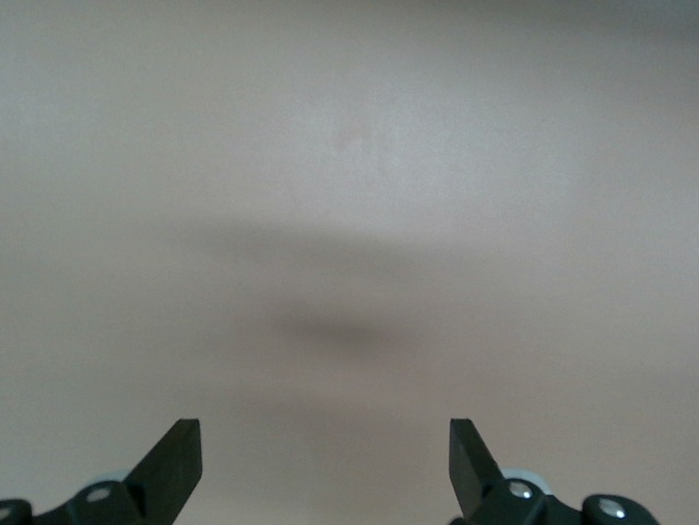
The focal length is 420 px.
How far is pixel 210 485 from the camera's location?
1.559 feet

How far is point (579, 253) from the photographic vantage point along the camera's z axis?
0.406m

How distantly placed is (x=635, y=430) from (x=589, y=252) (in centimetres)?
20.9

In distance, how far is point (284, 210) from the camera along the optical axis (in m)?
0.402

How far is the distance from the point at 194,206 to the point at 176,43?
14.5 cm

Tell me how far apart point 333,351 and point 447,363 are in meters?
0.120

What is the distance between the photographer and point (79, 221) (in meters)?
0.407

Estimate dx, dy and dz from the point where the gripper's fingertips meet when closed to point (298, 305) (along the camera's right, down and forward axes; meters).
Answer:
(-0.044, -0.023, 0.264)

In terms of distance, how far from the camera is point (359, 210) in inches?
15.83

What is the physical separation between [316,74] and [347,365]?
287 millimetres

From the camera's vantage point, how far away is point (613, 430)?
452 mm

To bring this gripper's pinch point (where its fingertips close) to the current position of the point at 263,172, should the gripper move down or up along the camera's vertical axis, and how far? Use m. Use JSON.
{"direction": "up", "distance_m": 0.151}

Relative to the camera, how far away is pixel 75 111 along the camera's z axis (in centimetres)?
38.7

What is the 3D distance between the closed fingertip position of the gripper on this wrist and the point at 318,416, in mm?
313

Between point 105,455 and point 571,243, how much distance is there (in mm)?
540

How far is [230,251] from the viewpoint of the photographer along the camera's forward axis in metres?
0.413

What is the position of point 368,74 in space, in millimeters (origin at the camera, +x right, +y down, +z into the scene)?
(14, -174, 382)

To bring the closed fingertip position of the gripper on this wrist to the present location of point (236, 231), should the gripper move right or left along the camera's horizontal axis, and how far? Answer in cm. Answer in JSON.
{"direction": "left", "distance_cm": 10.1}

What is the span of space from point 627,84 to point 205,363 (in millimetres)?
488

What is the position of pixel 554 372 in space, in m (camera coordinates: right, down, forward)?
(0.211, 0.110, 0.442)

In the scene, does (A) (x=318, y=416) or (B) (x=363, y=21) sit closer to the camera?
(B) (x=363, y=21)

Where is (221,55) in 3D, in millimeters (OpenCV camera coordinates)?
(-118, -190, 378)

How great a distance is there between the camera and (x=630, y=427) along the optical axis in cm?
45.0
